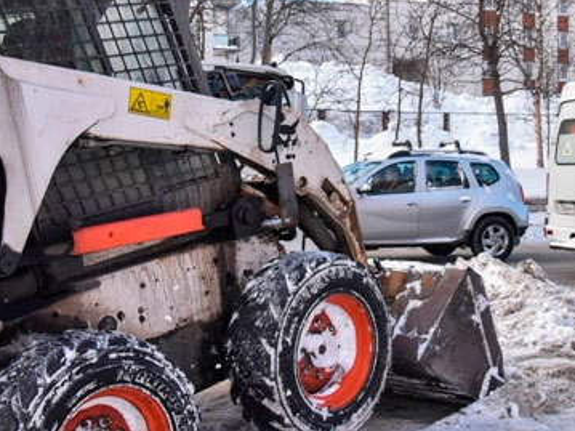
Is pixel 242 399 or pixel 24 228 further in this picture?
pixel 242 399

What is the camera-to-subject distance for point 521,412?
16.3 ft

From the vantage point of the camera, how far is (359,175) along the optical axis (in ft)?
43.0

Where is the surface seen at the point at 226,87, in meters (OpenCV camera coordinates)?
(-0.32, -0.67, 4.64)

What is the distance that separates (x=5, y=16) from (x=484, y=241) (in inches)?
426

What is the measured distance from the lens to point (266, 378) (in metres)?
3.94

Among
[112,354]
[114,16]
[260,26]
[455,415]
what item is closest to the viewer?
[112,354]

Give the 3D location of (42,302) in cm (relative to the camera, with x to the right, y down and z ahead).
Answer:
(-98, 35, 350)

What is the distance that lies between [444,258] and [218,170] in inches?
388

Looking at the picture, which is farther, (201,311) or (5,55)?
(201,311)

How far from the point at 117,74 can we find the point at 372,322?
1800 millimetres

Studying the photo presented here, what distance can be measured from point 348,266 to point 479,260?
4925 millimetres

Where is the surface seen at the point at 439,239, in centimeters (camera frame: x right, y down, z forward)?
(222, 35, 1317)

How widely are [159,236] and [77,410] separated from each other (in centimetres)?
97

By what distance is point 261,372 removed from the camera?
3951mm

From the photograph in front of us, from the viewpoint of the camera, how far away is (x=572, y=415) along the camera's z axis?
16.1 ft

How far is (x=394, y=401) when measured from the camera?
17.9 feet

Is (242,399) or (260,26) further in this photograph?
(260,26)

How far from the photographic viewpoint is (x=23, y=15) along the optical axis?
142 inches

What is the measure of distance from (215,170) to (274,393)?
3.68 feet

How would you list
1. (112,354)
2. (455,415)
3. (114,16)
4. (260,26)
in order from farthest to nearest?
(260,26) → (455,415) → (114,16) → (112,354)

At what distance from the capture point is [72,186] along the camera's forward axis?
3.65 meters

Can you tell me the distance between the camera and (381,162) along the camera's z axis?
13173 mm
